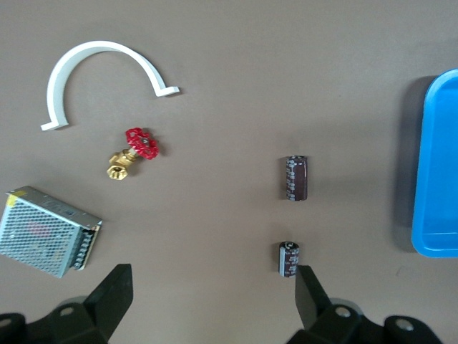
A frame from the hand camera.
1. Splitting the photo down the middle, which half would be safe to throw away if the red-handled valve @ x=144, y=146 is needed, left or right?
right
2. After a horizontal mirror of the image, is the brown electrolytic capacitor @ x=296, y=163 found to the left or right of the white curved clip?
left
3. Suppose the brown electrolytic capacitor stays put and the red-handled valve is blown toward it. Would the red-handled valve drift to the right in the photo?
yes
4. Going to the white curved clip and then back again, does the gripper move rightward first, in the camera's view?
no
